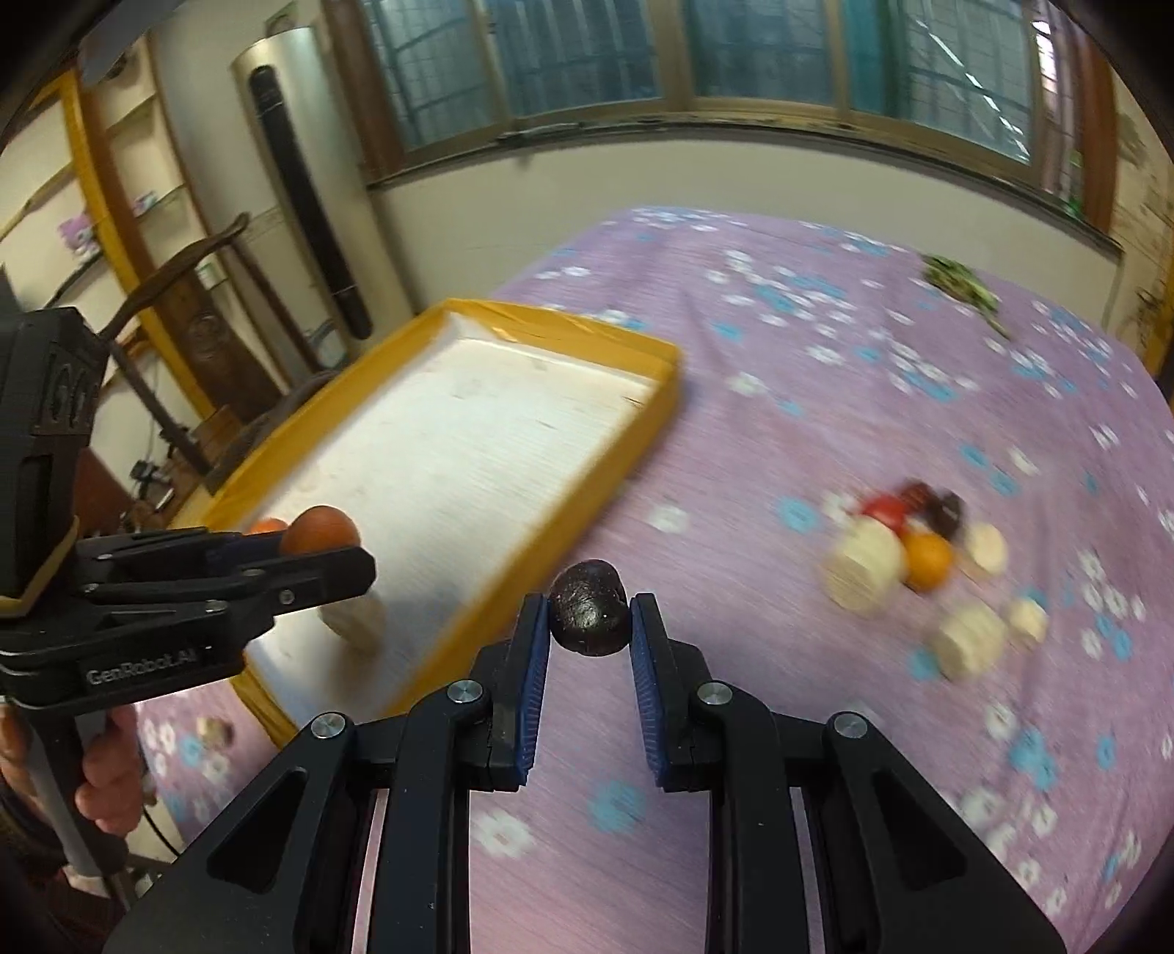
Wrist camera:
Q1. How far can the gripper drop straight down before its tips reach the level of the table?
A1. Roughly 74 millimeters.

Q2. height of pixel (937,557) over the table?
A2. Roughly 27 millimeters.

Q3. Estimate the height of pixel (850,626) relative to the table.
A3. Roughly 0 millimeters.

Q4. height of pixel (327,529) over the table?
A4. Roughly 93 millimeters.

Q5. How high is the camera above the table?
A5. Roughly 195 millimeters.

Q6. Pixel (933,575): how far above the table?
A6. Roughly 22 millimeters.

